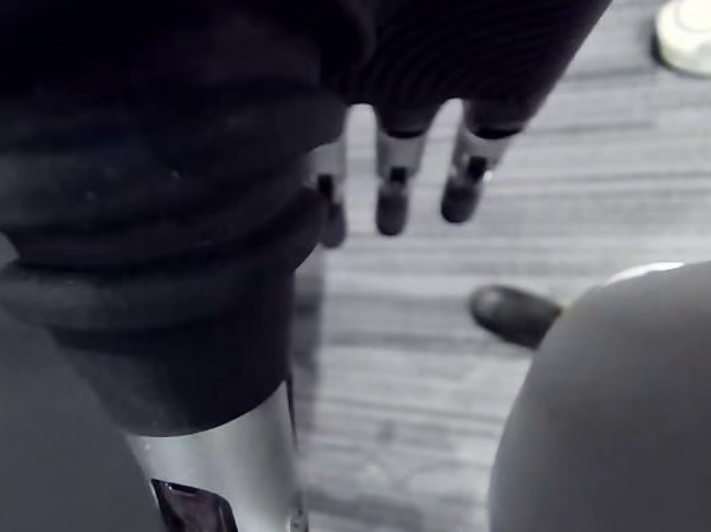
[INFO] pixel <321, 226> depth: 73 millimetres
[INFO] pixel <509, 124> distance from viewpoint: 105 millimetres
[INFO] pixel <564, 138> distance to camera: 528 millimetres
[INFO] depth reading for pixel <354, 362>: 586 millimetres
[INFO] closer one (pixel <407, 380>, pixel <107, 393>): pixel <107, 393>
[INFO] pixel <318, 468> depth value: 585 millimetres
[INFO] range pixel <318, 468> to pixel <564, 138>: 559 millimetres
